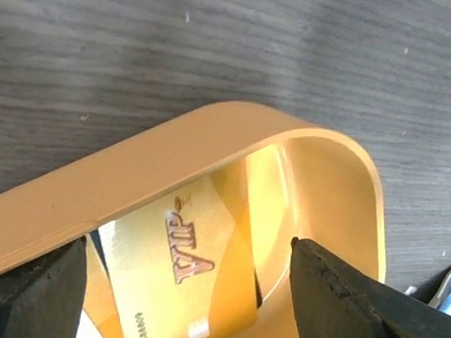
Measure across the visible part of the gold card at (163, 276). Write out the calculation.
Actual size ~ 5.1 cm
Opposite edges: (113, 289), (251, 255)
Apparent size = sqrt((251 - 113)**2 + (289 - 255)**2) = 142 px
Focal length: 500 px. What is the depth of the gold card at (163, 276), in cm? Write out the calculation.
Depth = focal length * actual size / apparent size = 500 * 5.1 / 142 = 18.0 cm
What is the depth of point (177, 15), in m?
0.146
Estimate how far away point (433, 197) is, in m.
0.238
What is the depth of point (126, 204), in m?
0.114
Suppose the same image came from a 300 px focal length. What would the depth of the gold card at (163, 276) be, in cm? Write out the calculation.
Depth = focal length * actual size / apparent size = 300 * 5.1 / 142 = 10.8 cm
